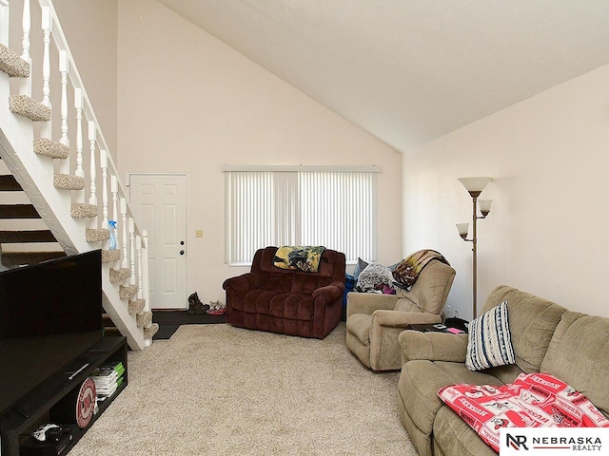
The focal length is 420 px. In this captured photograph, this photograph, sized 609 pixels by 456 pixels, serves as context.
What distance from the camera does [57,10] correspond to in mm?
4680

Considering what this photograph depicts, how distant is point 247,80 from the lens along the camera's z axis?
612cm

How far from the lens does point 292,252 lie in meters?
5.32

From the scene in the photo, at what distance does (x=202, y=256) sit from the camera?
611cm

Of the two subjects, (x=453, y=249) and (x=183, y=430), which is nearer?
(x=183, y=430)

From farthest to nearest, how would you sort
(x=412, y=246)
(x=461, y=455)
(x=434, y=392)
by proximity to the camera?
(x=412, y=246), (x=434, y=392), (x=461, y=455)

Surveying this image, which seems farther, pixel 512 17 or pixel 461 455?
pixel 512 17

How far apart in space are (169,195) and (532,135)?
4724 mm

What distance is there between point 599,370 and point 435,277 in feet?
6.03

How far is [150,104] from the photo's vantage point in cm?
607

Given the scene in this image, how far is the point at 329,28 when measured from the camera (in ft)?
11.3

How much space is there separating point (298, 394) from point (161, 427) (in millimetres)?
975

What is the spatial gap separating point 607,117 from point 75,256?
319 centimetres

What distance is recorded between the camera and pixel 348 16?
3088 mm

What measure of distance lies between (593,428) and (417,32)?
2413 millimetres

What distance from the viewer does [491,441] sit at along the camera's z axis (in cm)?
166

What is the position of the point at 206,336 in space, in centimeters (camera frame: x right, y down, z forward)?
(-109, 120, 468)

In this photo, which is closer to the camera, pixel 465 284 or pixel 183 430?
pixel 183 430

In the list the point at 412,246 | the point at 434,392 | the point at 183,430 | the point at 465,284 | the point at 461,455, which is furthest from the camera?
the point at 412,246

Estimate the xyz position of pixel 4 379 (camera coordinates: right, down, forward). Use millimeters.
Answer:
(-1400, 708, 1978)

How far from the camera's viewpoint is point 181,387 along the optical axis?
3279 mm

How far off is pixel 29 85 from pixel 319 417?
266cm

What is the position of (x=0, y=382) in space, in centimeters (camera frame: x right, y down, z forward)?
(-140, 71, 195)
